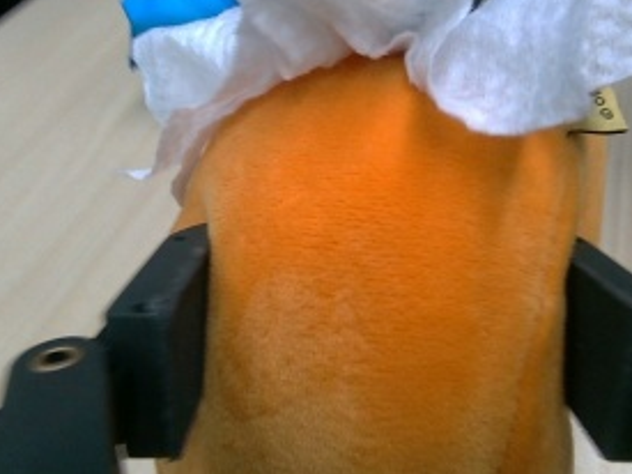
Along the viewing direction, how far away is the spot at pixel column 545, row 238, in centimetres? 7.5
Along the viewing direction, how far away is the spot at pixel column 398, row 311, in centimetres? 6.8
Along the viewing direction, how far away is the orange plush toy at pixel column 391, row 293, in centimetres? 6.9
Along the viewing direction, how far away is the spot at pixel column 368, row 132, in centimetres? 8.8
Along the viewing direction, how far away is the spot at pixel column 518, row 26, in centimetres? 7.6
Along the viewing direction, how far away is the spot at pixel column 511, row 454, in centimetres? 6.8
